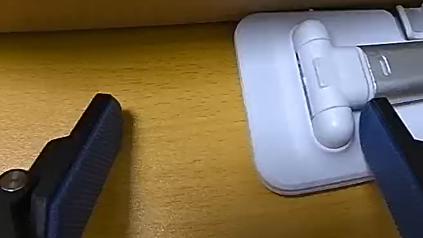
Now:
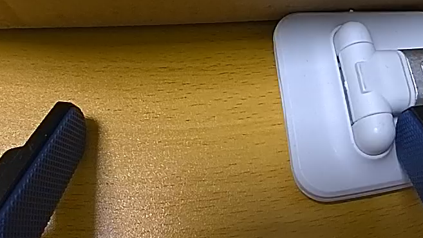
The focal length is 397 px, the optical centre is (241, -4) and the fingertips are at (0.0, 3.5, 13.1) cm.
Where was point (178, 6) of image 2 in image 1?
[138, 7]
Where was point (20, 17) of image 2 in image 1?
out of view
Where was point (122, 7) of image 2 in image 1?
[85, 10]
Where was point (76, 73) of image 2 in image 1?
[45, 75]
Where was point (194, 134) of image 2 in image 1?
[159, 132]
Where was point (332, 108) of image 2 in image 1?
[292, 103]
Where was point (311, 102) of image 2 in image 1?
[272, 98]
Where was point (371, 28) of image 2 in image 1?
[330, 26]
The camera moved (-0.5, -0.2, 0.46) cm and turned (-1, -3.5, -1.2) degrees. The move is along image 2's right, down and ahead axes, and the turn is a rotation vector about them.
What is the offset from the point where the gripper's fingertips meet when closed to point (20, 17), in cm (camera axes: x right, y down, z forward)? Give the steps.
In image 1: out of view, so can't triangulate
Depth by eye: about 11.7 cm
Right of the camera: about -7.3 cm
Down from the camera: about 0.7 cm
Offset = (right, down, depth) - fingertips = (-7.3, 0.7, 11.7) - (0.0, 3.5, 13.1) = (-7.3, -2.8, -1.4) cm
Between the fingers? no
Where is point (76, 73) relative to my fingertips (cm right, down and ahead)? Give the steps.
In image 1: (45, 75)
Lens distortion: too large to triangulate
Depth by eye: about 12.4 cm
Right of the camera: about -5.6 cm
Down from the camera: about 2.6 cm
Offset = (right, down, depth) - fingertips = (-5.6, 2.6, 12.4) - (0.0, 3.5, 13.1) = (-5.6, -0.9, -0.7) cm
Between the fingers? no
